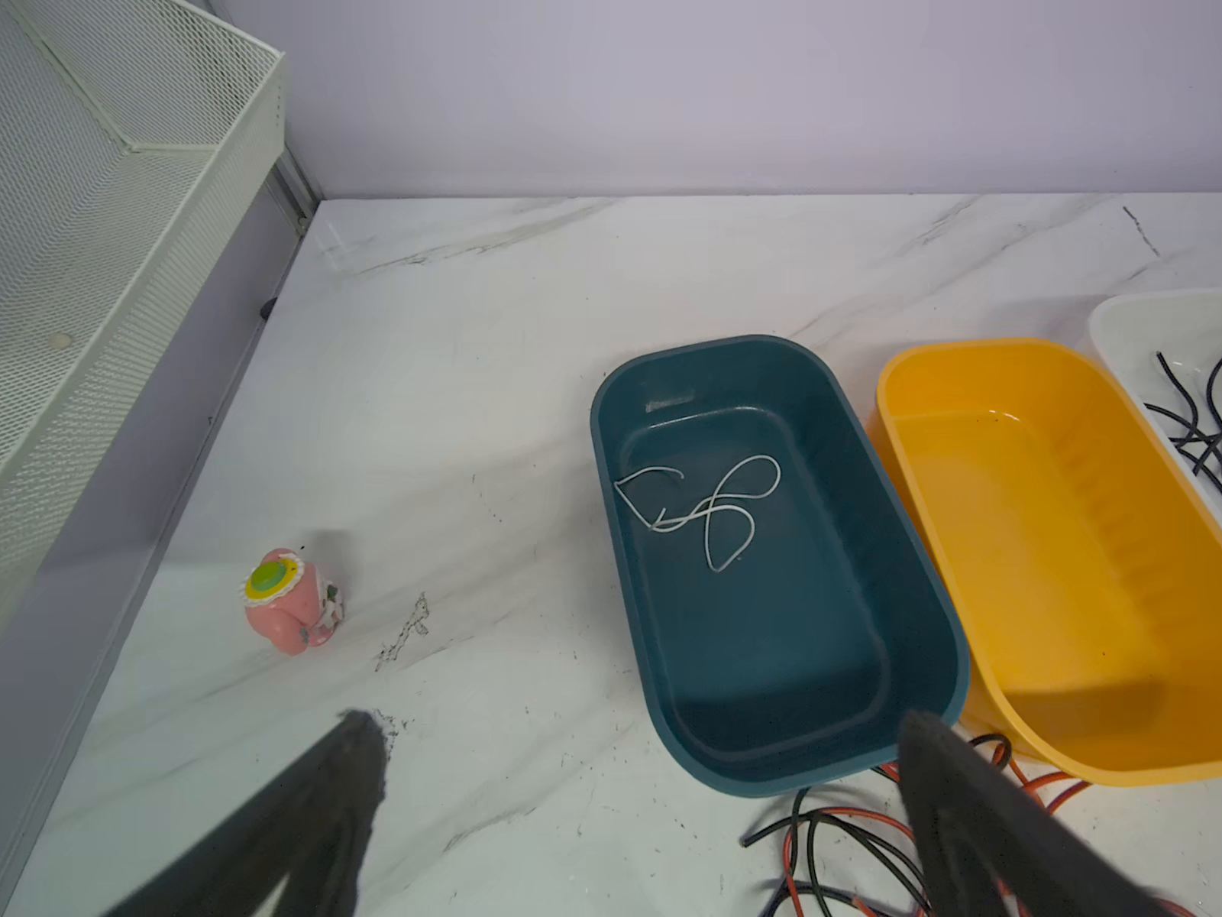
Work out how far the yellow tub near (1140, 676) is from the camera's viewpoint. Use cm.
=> About 31cm.
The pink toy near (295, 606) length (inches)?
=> around 2in
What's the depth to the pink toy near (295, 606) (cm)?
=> The camera is 28cm from the pink toy near (295, 606).
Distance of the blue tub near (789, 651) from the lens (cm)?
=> Estimated at 31cm.
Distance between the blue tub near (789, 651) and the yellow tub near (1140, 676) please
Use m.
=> Just about 0.21m.
